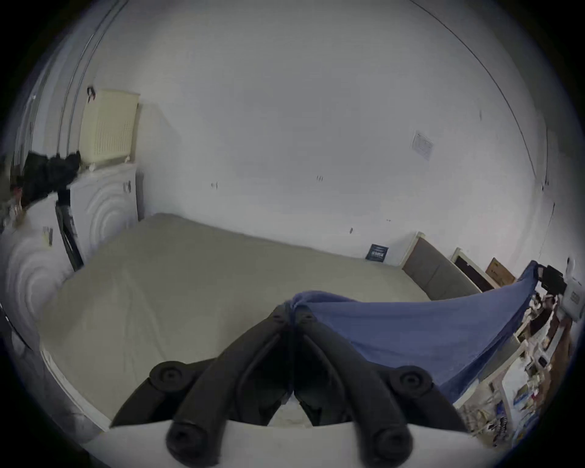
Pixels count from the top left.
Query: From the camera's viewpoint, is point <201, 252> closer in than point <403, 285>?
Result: Yes.
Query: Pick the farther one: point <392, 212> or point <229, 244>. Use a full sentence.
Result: Of point <392, 212> and point <229, 244>, the one farther from the camera is point <392, 212>.
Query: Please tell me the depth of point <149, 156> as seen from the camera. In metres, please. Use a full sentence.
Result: The depth of point <149, 156> is 0.881 m.
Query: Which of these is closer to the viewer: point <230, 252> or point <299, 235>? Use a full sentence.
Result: Measured from the camera, the closer of point <230, 252> and point <299, 235> is point <230, 252>.
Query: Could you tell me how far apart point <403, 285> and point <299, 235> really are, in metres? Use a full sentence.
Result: The distance separating point <403, 285> and point <299, 235> is roughly 0.819 m.
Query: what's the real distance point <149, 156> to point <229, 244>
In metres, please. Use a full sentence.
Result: A string stretched from point <149, 156> to point <229, 244> would measure 0.920 m.
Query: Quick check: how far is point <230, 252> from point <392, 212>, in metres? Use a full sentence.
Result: The distance from point <230, 252> to point <392, 212> is 1.130 m.
